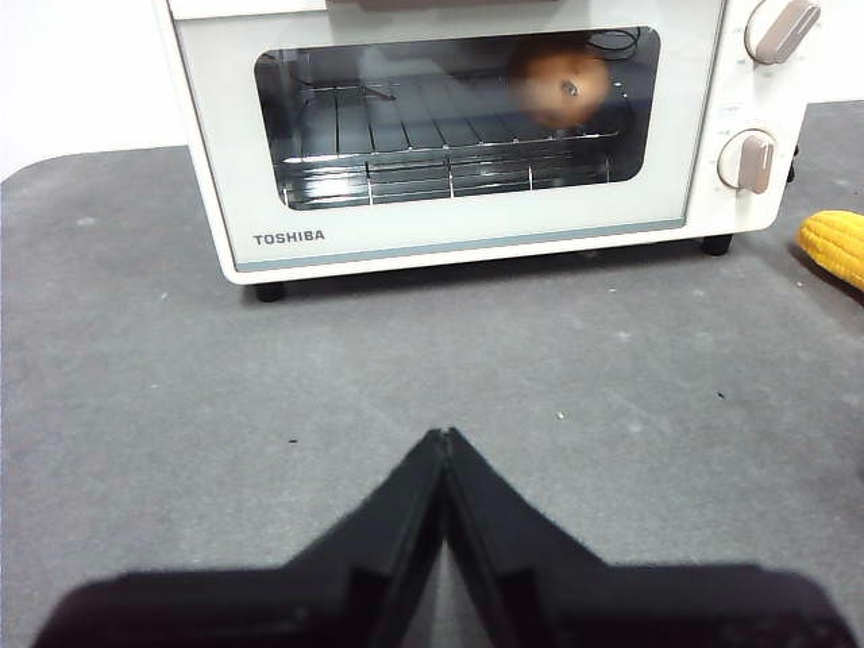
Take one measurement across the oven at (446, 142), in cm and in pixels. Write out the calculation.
Actual span ≈ 35.7 cm
Opposite edges: (189, 142), (795, 142)
Apparent span = 795 - 189 = 606 px
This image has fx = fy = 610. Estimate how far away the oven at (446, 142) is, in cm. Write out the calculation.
Distance from the camera = focal length * actual span / apparent span = 610 * 35.7 / 606 = 35.9 cm
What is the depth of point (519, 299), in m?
0.399
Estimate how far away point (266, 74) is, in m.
0.319
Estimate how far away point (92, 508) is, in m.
0.267
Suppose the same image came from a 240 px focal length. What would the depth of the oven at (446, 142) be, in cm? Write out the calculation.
Distance from the camera = focal length * actual span / apparent span = 240 * 35.7 / 606 = 14.1 cm
